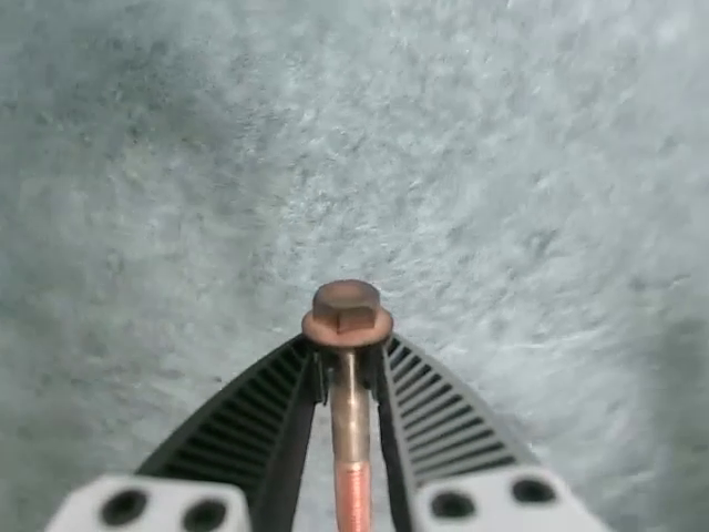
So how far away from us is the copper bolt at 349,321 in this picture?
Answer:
That's 11 cm.
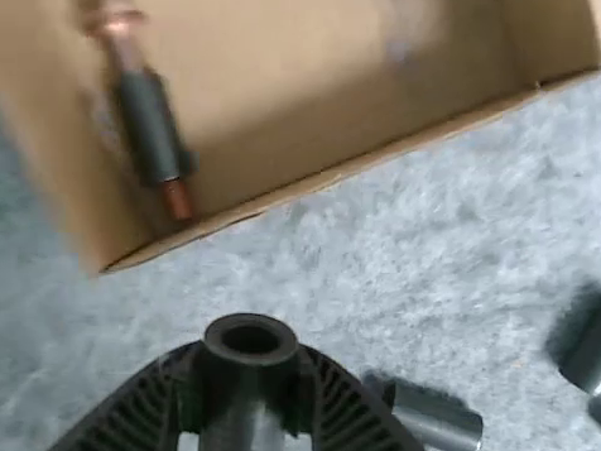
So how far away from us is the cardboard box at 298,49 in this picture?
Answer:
That's 19 cm.
